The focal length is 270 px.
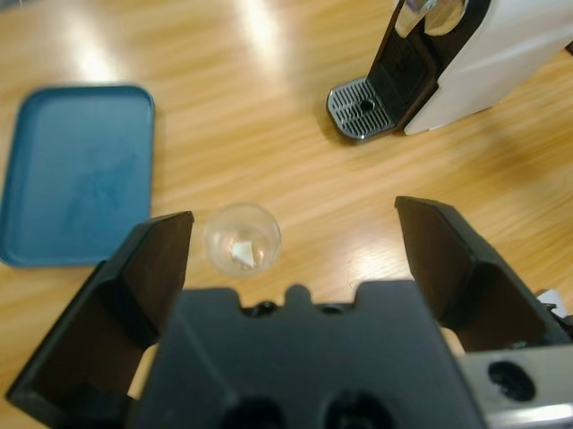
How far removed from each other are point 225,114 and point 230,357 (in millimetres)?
375

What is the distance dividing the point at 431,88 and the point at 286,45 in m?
0.229

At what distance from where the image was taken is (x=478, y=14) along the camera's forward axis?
0.208 meters

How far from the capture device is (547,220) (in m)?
0.376

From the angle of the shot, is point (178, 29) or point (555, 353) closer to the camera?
point (555, 353)

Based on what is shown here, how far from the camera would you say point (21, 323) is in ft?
0.939

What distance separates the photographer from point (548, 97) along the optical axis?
0.425 meters

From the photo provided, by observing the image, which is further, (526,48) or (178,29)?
(178,29)

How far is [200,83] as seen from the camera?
1.215 feet

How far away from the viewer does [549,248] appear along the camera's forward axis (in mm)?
367

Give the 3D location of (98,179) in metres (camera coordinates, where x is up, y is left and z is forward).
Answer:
(0.065, 0.241, 0.327)

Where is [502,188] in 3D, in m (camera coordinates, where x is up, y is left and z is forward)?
(0.063, -0.302, 0.380)

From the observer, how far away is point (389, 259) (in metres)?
0.343

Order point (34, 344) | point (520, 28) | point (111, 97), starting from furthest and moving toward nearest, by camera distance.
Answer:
point (111, 97)
point (34, 344)
point (520, 28)

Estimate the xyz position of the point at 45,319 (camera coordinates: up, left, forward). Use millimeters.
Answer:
(-98, 276, 290)

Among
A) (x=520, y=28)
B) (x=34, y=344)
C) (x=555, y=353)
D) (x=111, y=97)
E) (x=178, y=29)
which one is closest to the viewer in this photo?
(x=555, y=353)

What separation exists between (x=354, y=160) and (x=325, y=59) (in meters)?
0.166

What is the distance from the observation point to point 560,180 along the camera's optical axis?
393mm

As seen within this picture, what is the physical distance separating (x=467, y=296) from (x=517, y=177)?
42.7 cm

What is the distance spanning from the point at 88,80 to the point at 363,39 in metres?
0.404

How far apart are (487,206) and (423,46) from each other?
23.4 cm

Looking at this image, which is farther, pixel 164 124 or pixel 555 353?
pixel 164 124

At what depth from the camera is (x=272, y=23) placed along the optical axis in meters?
0.403
